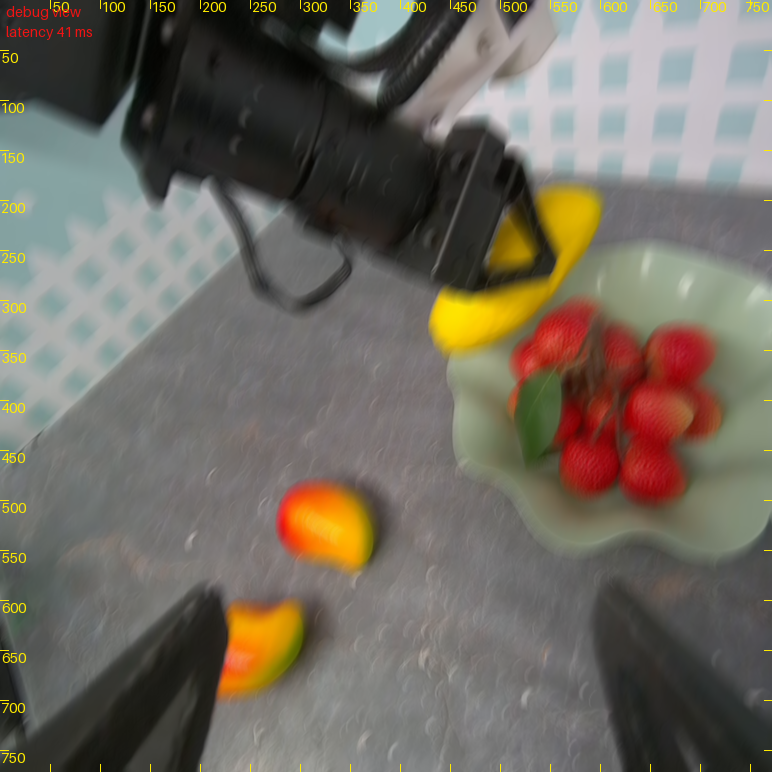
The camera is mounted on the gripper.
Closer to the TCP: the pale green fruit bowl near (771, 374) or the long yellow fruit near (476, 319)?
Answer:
the long yellow fruit
